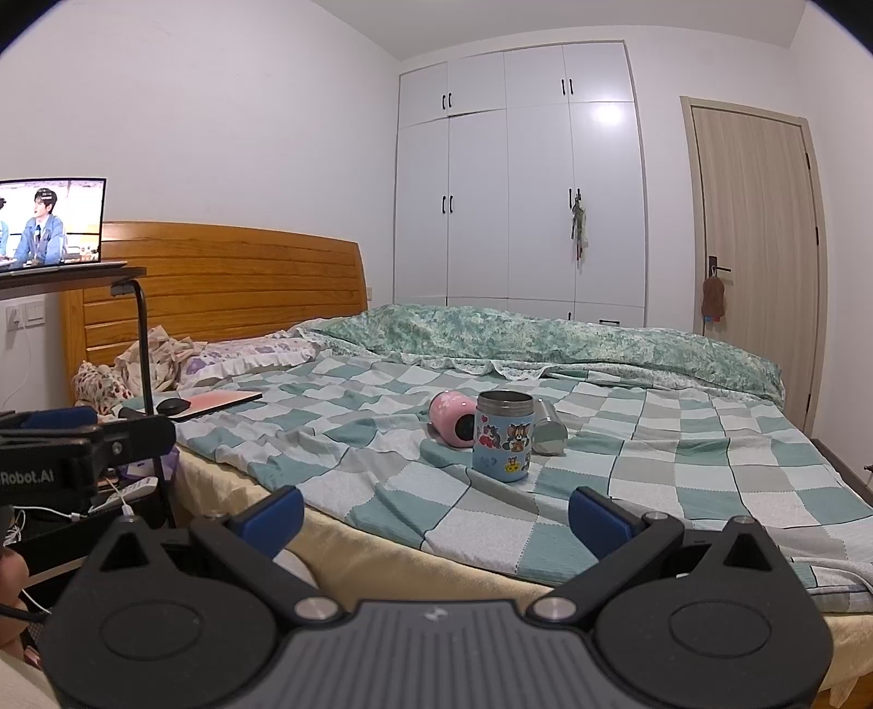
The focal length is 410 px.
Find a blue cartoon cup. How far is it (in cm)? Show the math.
Location: (502, 435)
Endpoints: (473, 434), (531, 438)
Span in pixels = sqrt((531 - 473)^2 + (438 - 434)^2) = 58 px
Actual span ≈ 7.7 cm
Distance from the camera = focal length * actual span / span in pixels = 410 * 7.7 / 58 = 54.4 cm
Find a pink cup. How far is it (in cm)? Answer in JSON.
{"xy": [454, 419], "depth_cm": 65.6}
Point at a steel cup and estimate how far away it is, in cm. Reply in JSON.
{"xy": [549, 434], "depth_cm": 64.1}
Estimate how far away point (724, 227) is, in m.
1.76
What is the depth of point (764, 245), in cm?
166.1
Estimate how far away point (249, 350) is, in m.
1.25
